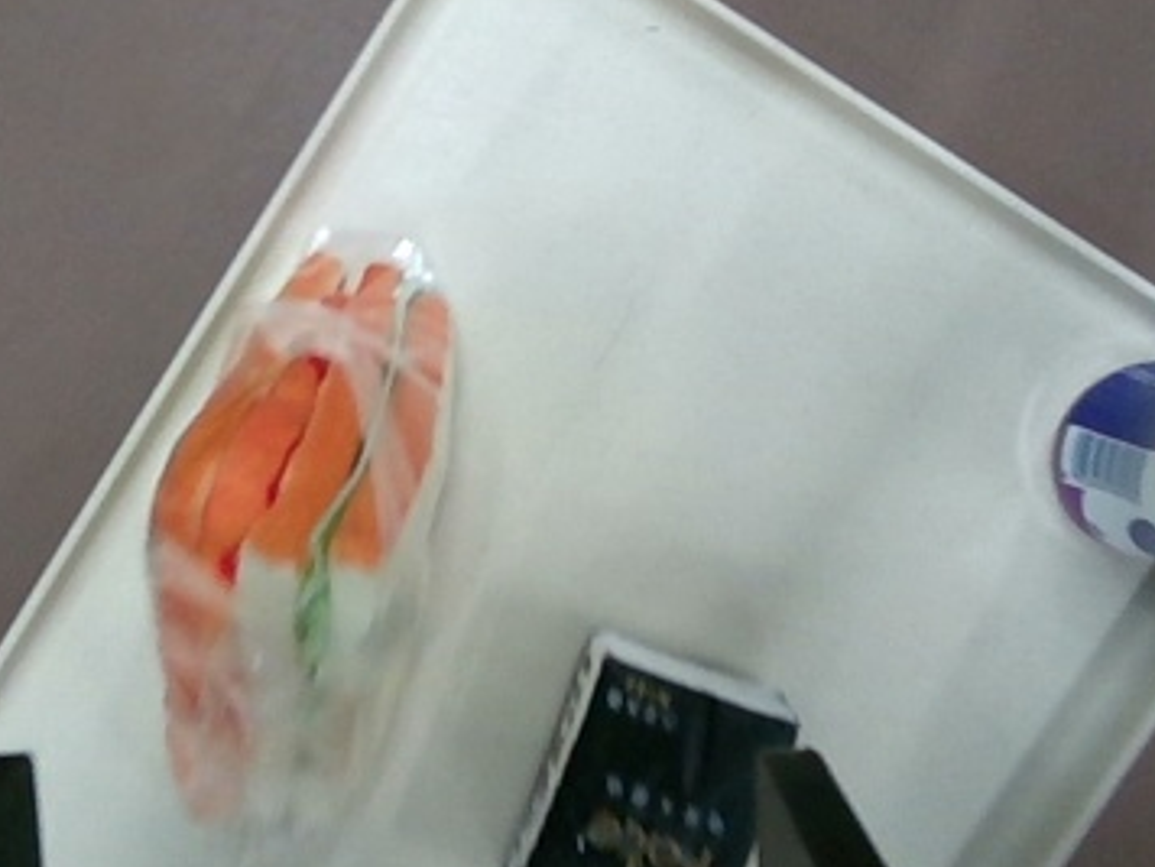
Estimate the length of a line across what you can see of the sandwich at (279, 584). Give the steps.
Physical size ≈ 14.7 cm
Opposite edges: (239, 826), (335, 249)
Size in the image = √((335 - 239)² + (826 - 249)²) = 585 px
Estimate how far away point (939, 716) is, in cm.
33.2
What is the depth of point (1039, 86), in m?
0.323
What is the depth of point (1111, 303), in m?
0.325
